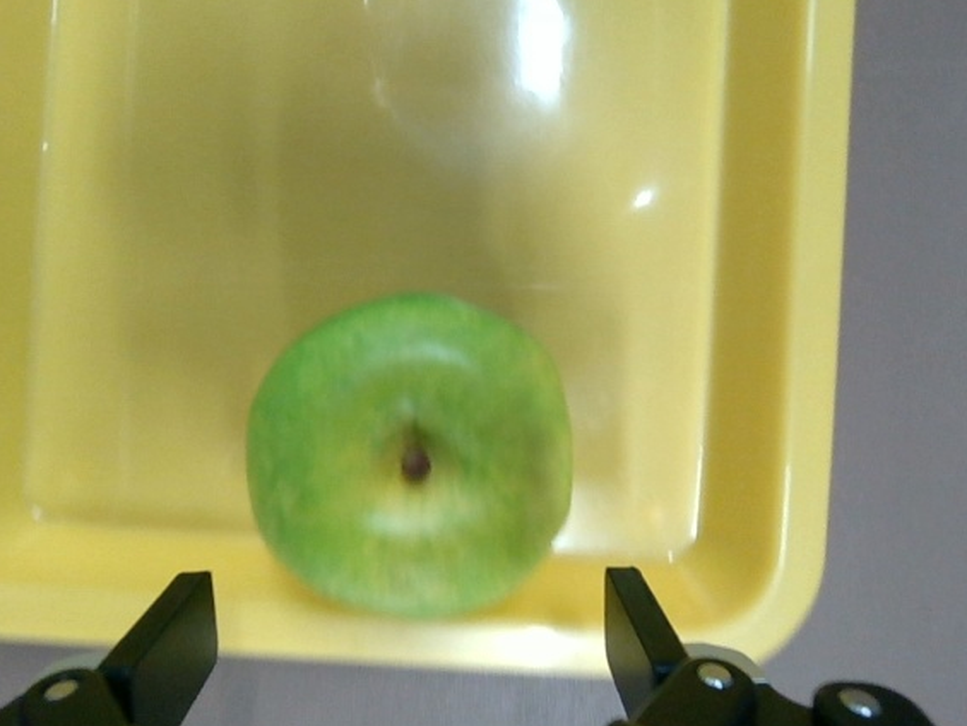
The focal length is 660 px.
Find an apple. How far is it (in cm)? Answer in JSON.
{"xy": [409, 432], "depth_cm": 13.8}
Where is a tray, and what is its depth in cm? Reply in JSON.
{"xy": [189, 141], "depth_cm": 20.8}
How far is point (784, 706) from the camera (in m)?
0.103
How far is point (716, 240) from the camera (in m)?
0.207
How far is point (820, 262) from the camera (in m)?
0.182
